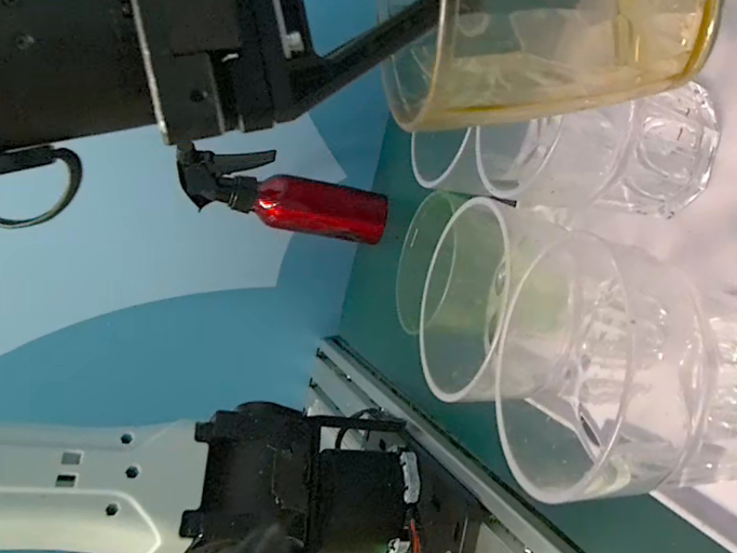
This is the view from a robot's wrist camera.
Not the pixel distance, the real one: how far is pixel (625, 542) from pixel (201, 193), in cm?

about 48.2 centimetres

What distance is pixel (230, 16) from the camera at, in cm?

about 18.1 centimetres

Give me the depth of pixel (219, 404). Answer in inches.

about 33.5 inches

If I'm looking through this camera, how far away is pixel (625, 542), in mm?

about 344 millimetres

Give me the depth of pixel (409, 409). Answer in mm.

about 610 millimetres

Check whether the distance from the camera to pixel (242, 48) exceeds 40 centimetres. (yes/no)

no

